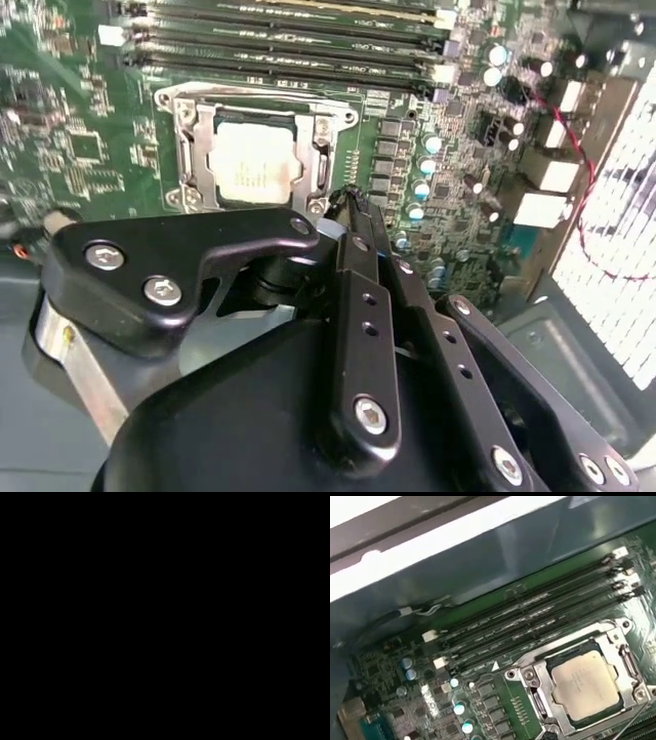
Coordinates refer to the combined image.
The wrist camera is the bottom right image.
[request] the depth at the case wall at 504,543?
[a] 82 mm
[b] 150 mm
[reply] [b]
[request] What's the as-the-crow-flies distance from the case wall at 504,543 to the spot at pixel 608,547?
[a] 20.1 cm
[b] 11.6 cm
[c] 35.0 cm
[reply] [b]
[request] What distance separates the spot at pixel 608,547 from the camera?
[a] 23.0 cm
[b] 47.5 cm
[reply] [a]
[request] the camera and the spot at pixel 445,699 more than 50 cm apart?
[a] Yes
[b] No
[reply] [b]
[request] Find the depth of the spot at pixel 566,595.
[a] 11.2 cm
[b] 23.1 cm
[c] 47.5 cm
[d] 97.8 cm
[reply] [b]
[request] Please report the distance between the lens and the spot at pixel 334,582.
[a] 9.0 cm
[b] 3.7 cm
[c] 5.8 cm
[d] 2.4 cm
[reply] [a]
